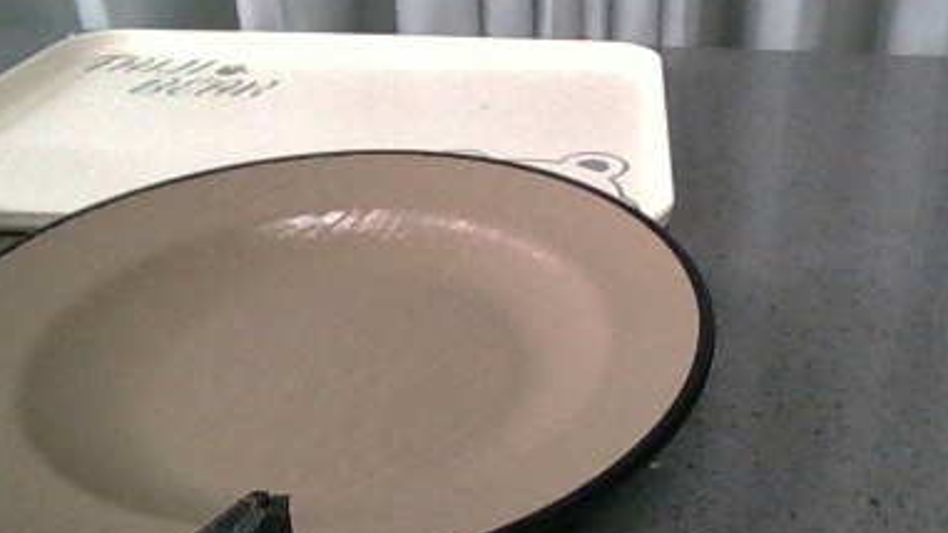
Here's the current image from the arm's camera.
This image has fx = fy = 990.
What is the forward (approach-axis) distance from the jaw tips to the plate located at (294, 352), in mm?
196
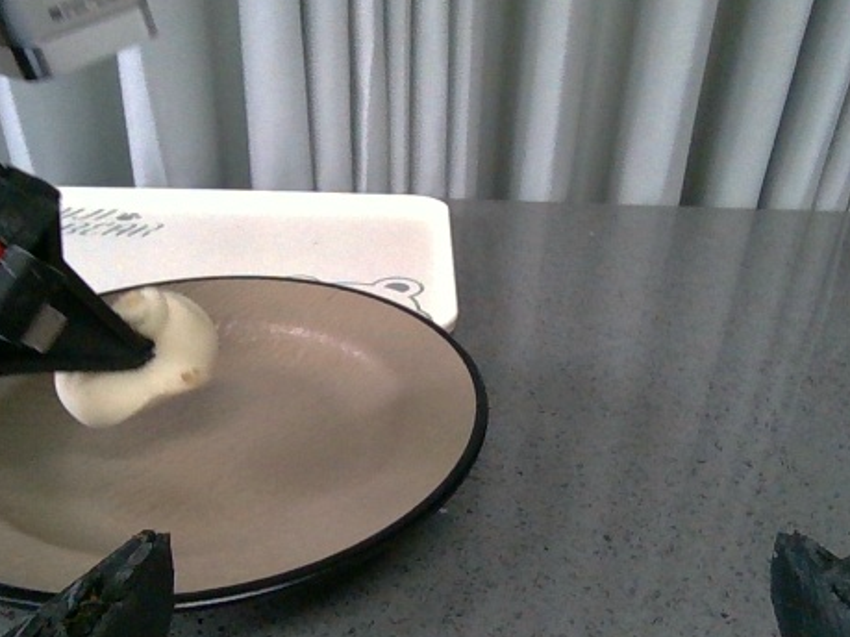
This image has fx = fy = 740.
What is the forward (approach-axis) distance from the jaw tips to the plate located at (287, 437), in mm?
193
